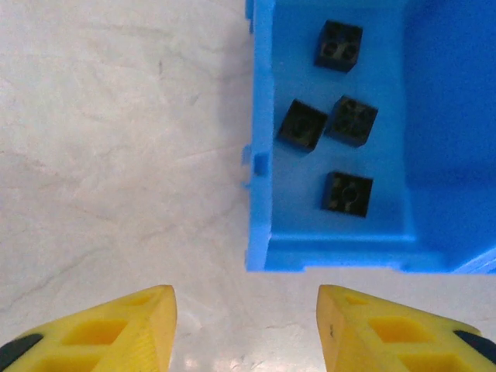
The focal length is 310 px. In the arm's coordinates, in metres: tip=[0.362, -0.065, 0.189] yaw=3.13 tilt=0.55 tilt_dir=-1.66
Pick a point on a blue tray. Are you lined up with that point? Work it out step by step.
Blue tray: pixel (424, 69)
Going straight down, the gripper lands at: (234, 245)
Offset right in the picture ~ 0.155 m
Offset up in the picture ~ 0.144 m
Picture right, in the arm's axes = (cos(yaw), sin(yaw)) = (cos(3.13), sin(3.13)) = (-1.000, 0.012)
Picture up, in the arm's axes = (-sin(yaw), cos(yaw)) = (-0.012, -1.000)
Move = offset right * picture right + offset up * picture up = 0.155 * (-1.000, 0.012) + 0.144 * (-0.012, -1.000) = (-0.157, -0.142) m
Goal = tip + move = (0.362, -0.065) + (-0.157, -0.142) = (0.205, -0.207) m
Distance to move = sqrt((-0.157)**2 + (-0.142)**2) = 0.212 m
Lined up (within 0.02 m)? 0.212 >= 0.02, so no
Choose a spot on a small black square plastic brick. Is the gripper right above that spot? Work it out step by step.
Small black square plastic brick: pixel (339, 39)
Going straight down, the gripper lands at: (234, 245)
Offset right in the picture ~ 0.089 m
Offset up in the picture ~ 0.173 m
Picture right, in the arm's axes = (cos(yaw), sin(yaw)) = (cos(3.13), sin(3.13)) = (-1.000, 0.012)
Picture up, in the arm's axes = (-sin(yaw), cos(yaw)) = (-0.012, -1.000)
Move = offset right * picture right + offset up * picture up = 0.089 * (-1.000, 0.012) + 0.173 * (-0.012, -1.000) = (-0.091, -0.172) m
Goal = tip + move = (0.362, -0.065) + (-0.091, -0.172) = (0.271, -0.237) m
Distance to move = sqrt((-0.091)**2 + (-0.172)**2) = 0.195 m
Lined up (within 0.02 m)? 0.195 >= 0.02, so no
